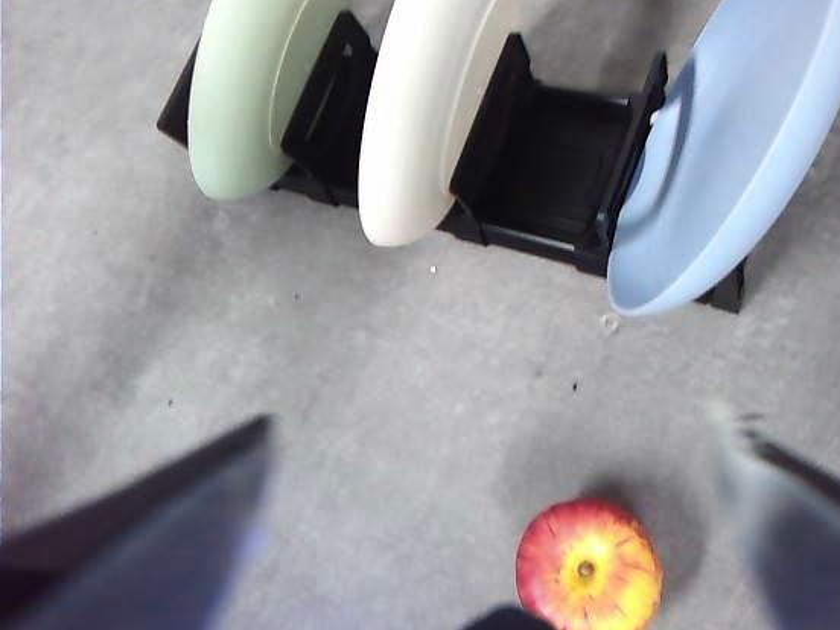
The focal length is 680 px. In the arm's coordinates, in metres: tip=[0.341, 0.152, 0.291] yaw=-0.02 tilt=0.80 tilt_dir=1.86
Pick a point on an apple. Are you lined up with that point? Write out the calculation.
Apple: pixel (589, 572)
Going straight down, the gripper lands at: (631, 521)
Offset right in the picture ≈ -0.021 m
Offset up in the picture ≈ -0.023 m
Picture right, in the arm's axes = (cos(yaw), sin(yaw)) = (cos(-0.02), sin(-0.02)) = (1.000, -0.020)
Picture up, in the arm's axes = (-sin(yaw), cos(yaw)) = (0.020, 1.000)
Move = offset right × picture right + offset up × picture up = -0.021 × (1.000, -0.020) + (-0.023) × (0.020, 1.000) = (-0.021, -0.023) m
Goal = tip + move = (0.341, 0.152) + (-0.021, -0.023) = (0.320, 0.129) m
Distance to move = √((-0.021)² + (-0.023)²) = 0.031 m
Lined up (within 0.02 m)? 0.031 ≥ 0.02, so no
